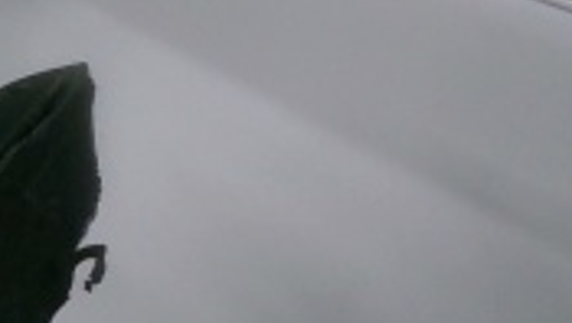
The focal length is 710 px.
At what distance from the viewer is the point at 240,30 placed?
0.854 feet

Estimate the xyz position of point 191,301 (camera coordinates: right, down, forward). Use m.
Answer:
(-0.026, 0.039, 0.203)

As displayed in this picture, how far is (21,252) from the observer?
76 mm

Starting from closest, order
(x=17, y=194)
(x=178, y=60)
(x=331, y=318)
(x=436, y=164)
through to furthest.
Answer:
(x=17, y=194), (x=331, y=318), (x=436, y=164), (x=178, y=60)

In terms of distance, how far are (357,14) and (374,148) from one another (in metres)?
0.06

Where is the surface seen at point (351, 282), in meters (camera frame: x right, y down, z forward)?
(0.018, 0.032, 0.197)

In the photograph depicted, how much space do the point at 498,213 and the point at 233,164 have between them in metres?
0.08

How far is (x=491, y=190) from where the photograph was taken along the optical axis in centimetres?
20.5

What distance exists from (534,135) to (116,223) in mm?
130

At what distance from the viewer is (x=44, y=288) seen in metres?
0.08

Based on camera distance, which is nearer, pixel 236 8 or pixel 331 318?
pixel 331 318

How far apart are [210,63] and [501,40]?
3.99 inches

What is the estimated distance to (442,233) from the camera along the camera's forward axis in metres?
0.20

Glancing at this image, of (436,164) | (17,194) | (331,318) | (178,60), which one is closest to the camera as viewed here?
(17,194)

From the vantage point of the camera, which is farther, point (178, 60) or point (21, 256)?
point (178, 60)

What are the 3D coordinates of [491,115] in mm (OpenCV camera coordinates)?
(64, -14, 219)

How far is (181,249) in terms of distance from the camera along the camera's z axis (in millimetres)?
213

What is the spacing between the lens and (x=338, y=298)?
0.20 meters

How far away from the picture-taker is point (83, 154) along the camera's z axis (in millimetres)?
89

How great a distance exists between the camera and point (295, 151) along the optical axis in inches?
8.87

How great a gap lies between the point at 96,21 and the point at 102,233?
99mm

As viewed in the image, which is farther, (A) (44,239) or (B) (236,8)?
(B) (236,8)

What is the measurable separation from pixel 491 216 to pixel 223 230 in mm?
77
